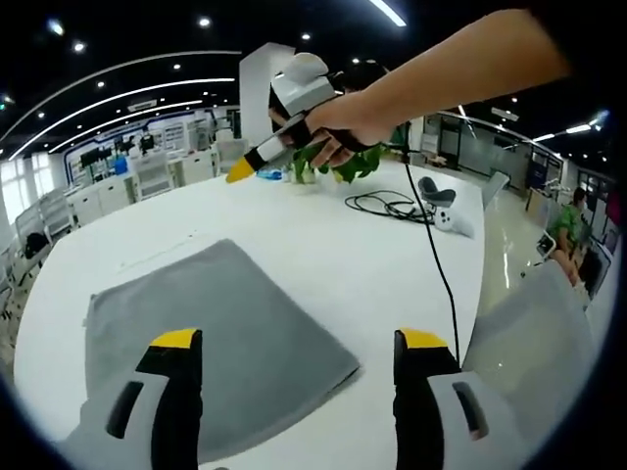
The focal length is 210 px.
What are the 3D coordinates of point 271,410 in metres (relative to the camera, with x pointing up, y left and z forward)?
(-0.177, 0.037, 0.155)

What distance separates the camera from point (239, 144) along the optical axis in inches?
99.12

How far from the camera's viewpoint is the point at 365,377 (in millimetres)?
191

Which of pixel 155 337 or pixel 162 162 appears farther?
pixel 162 162

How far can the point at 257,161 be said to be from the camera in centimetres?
28.8

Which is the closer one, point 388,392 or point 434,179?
point 388,392

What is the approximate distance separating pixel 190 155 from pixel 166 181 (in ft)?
1.525

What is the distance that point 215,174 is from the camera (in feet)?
8.164

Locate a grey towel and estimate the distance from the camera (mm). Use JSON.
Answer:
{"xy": [206, 333], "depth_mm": 236}

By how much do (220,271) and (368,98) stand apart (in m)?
0.357

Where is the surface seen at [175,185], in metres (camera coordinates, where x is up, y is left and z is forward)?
(0.675, 1.703, 2.227)

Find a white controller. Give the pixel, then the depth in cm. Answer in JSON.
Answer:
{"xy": [439, 214], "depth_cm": 52.1}

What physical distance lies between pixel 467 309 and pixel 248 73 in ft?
13.931

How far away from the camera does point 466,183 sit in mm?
1174

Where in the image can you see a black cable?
(392, 206)

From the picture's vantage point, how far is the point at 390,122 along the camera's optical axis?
201 mm

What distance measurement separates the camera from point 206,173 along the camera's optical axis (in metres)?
2.402

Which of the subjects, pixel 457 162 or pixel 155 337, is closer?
pixel 155 337

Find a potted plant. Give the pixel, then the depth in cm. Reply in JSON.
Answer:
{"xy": [348, 169], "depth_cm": 65.8}

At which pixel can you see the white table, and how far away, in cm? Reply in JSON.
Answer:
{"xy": [323, 245], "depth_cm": 44.4}

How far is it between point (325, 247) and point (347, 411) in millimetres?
325

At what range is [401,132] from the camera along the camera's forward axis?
154.0 cm
